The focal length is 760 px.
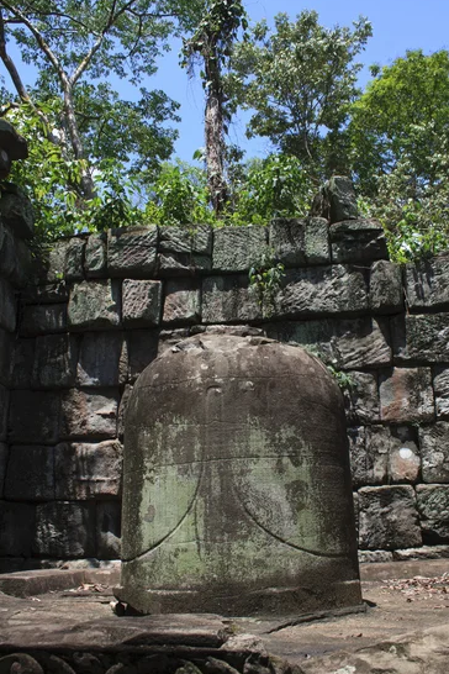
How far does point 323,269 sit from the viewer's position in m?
7.27

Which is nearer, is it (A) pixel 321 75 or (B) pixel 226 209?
(B) pixel 226 209

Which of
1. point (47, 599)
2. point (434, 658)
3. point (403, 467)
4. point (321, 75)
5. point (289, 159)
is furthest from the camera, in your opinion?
point (321, 75)

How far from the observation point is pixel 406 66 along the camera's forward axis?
843 inches

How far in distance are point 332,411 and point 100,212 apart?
5.08 metres

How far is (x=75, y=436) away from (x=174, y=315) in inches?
58.6

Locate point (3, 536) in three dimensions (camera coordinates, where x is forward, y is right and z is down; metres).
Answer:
(7.16, -2.07, 1.86)

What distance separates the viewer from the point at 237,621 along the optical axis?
3172mm

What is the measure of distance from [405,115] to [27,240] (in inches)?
628

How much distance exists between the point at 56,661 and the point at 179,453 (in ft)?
3.87

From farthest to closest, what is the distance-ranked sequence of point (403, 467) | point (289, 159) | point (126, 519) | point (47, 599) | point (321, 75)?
point (321, 75)
point (289, 159)
point (403, 467)
point (47, 599)
point (126, 519)

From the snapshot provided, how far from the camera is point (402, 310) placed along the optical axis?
7060 mm

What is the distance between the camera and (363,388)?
692 centimetres

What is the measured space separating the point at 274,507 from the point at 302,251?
4230mm

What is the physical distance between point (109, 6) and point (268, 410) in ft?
45.5

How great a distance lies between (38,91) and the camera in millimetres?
16904

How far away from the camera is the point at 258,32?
1962 centimetres

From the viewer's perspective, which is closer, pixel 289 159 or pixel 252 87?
pixel 289 159

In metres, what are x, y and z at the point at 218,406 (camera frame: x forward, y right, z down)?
(3.53, -0.03, 0.32)

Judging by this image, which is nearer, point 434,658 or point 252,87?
point 434,658

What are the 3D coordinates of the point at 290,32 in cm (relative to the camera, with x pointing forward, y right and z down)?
(1924, 166, -764)

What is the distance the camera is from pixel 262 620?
3206 millimetres

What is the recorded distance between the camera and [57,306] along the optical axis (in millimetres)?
7683
